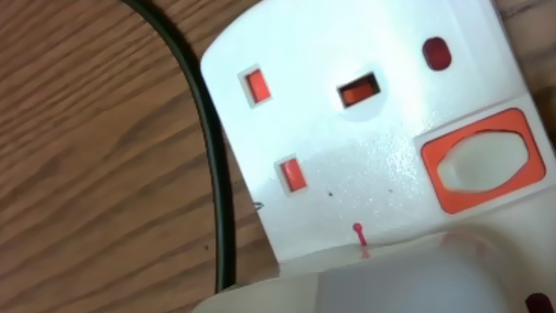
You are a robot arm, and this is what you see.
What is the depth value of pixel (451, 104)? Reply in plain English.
97mm from the camera.

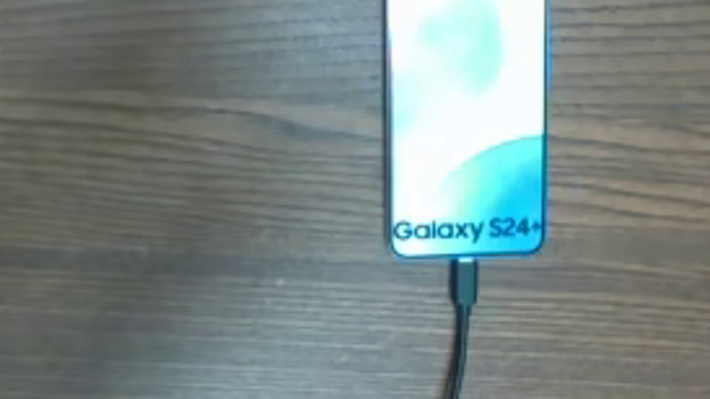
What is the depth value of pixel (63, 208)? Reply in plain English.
382mm from the camera.

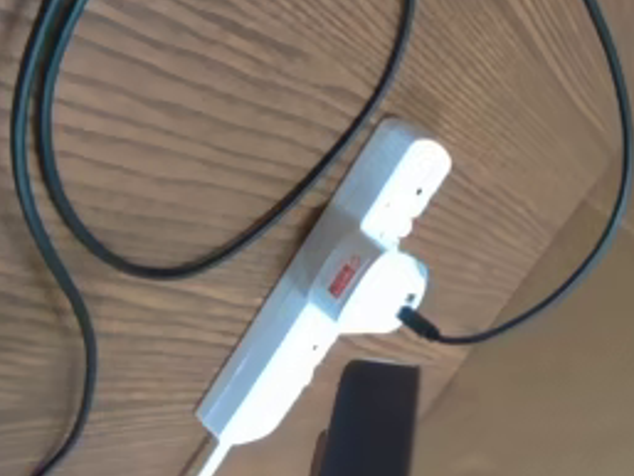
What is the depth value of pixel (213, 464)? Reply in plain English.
491mm from the camera.

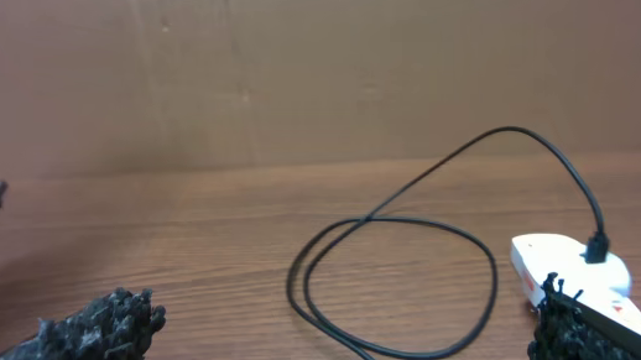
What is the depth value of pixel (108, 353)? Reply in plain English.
83mm from the camera.

